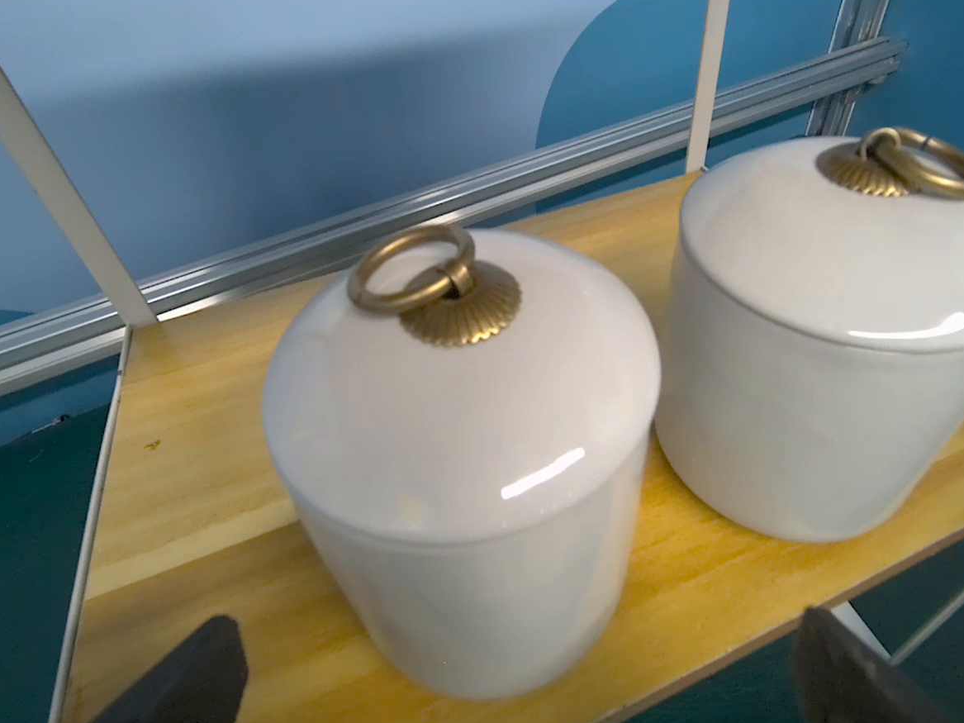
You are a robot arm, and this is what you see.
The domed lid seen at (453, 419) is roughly five centimetres across.
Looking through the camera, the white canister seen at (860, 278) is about eleven centimetres away.
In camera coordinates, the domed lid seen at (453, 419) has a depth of nine centimetres.
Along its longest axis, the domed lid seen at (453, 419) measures seven centimetres.
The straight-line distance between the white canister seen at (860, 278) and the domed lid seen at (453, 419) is eight centimetres.
